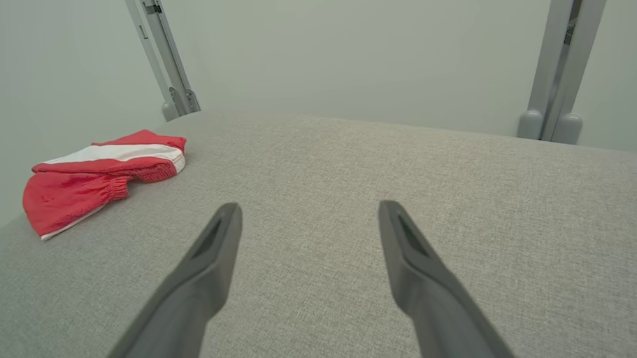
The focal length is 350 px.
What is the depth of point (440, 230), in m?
0.291
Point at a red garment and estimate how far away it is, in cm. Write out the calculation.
Pixel: (78, 180)
Edges: (25, 210), (172, 136)
Span in pixels = √((172 - 25)² + (210 - 136)²) = 165 px
Actual span ≈ 19.9 cm
Depth = focal length · actual span / span in pixels = 350 · 19.9 / 165 = 42.2 cm
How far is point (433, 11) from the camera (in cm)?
68.7
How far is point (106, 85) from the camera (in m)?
0.897
